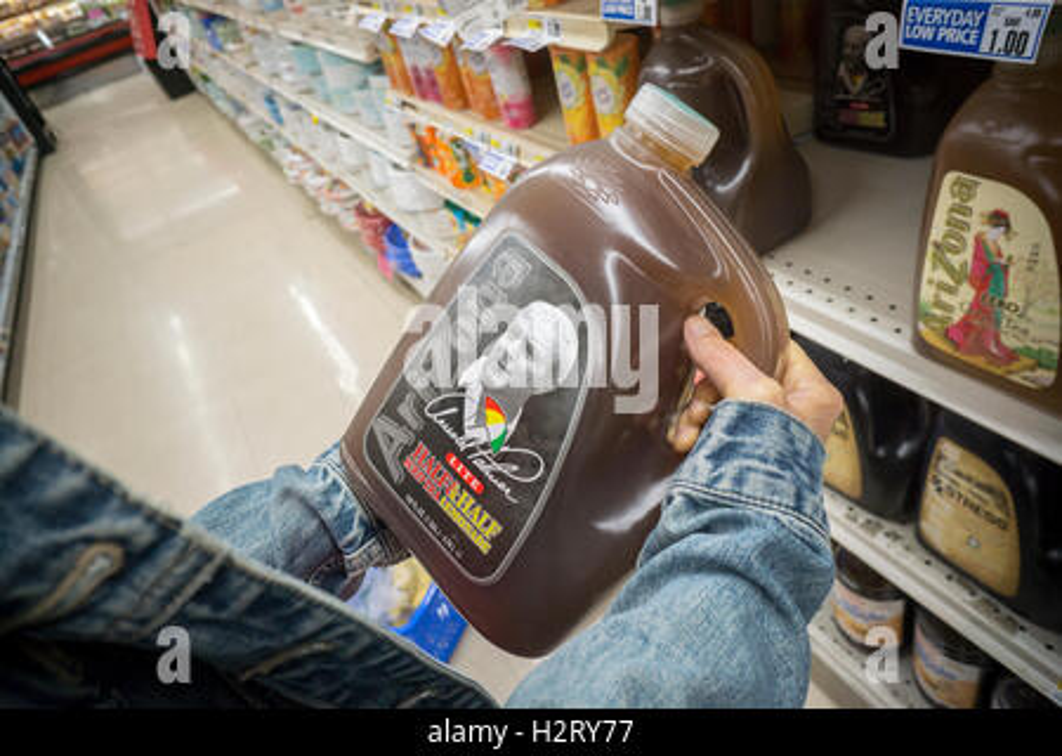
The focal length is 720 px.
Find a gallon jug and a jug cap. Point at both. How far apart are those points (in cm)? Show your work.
Gallon jug: pixel (560, 379), depth ≈ 35.4 cm
Jug cap: pixel (673, 124), depth ≈ 35.2 cm
Gap in the image plane ≈ 13.6 cm
Depth gap = 35.4 − 35.2 = 0.2 cm
Straight-line distance = √(gap in the image plane² + depth gap²) = √(13.6² + 0.2²) = 13.6 cm
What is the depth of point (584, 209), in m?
0.366
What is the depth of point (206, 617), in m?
0.222
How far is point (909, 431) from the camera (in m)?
0.507
